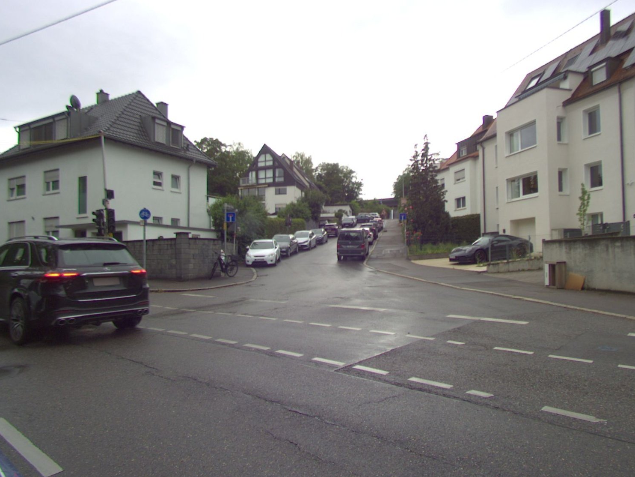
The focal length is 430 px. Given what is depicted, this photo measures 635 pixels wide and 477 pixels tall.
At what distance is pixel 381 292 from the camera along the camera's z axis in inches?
517

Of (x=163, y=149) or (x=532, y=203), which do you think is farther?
(x=163, y=149)

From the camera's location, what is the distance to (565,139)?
82.2ft

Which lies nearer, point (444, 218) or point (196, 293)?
point (196, 293)

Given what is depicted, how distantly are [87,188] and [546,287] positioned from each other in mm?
24342

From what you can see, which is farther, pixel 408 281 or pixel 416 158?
pixel 416 158

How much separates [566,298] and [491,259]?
765 centimetres

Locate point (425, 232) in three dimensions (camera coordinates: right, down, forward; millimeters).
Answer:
(7818, -434, 30755)

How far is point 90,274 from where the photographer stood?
6203mm

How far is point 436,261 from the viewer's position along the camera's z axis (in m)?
25.1

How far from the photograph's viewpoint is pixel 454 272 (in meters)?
18.3

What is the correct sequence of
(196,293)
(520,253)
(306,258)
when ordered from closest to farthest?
(196,293), (520,253), (306,258)

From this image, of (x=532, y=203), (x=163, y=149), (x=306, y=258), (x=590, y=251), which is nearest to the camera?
(x=590, y=251)

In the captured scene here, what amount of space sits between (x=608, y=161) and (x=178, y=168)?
85.0 feet

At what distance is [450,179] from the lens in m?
46.8

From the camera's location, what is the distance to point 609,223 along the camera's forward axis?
2241cm

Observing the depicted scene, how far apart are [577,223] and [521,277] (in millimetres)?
11539

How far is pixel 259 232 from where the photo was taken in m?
29.6

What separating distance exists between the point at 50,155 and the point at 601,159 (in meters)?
32.6

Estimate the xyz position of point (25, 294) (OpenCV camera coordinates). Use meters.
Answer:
(-4.62, 0.86, 6.88)

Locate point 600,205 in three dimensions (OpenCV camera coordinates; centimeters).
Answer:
(1542, -173, 2287)

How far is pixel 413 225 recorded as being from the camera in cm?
3090

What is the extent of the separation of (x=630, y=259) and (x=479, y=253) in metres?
9.66
